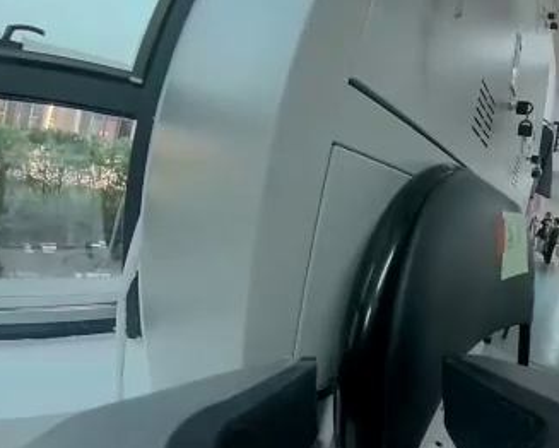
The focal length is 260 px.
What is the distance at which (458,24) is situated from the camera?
141mm

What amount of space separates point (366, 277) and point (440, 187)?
65 mm

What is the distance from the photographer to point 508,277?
0.153 m

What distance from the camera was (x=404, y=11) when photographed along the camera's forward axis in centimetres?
11.1

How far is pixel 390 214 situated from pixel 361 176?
0.026 metres

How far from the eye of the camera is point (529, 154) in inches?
16.81

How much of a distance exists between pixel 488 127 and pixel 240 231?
0.946 ft

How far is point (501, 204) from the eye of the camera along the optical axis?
0.491 feet

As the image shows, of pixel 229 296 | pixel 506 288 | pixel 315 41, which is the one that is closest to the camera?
pixel 315 41

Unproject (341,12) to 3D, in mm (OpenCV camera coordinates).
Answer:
(20, -93, 95)

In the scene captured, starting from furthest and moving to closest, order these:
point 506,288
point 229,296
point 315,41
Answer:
point 506,288, point 229,296, point 315,41

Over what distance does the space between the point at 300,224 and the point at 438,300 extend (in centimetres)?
8.5

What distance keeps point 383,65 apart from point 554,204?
8.280 meters

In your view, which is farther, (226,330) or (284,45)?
(226,330)

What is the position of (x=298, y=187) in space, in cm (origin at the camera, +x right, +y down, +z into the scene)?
(0.7, -1.5, 10.9)

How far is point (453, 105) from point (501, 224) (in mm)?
106

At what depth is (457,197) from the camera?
0.397 feet

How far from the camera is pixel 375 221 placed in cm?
13.8

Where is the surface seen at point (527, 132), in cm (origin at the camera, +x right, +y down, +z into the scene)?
(33.1, -13.9, 23.8)

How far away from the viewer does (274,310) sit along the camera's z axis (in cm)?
11.8

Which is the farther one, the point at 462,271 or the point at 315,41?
the point at 462,271

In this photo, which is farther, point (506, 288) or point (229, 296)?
point (506, 288)

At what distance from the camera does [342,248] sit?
0.132 metres
